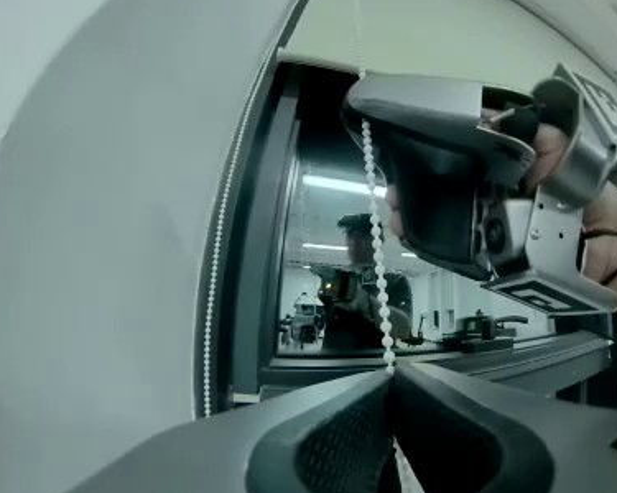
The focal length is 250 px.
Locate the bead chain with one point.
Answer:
(375,221)

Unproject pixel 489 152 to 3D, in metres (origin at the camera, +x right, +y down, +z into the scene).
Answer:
(0.090, -0.051, 0.100)

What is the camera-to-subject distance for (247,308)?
31.5cm

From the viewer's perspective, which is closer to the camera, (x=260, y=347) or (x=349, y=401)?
(x=349, y=401)

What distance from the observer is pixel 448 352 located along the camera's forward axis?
1.203ft

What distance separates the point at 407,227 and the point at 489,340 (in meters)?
0.369

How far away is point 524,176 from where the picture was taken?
0.097 meters

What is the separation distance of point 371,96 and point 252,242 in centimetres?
24.9

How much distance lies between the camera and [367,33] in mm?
362

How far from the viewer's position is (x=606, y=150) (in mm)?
57

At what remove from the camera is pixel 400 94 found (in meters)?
0.113

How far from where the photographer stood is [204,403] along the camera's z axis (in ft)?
0.842

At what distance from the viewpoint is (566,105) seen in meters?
0.075

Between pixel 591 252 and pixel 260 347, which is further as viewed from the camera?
pixel 260 347

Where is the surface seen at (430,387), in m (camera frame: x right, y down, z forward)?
(0.039, 0.050, 0.071)

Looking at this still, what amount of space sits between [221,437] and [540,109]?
0.630ft

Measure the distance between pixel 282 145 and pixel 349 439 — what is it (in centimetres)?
37.4

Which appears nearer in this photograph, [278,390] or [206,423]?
[206,423]
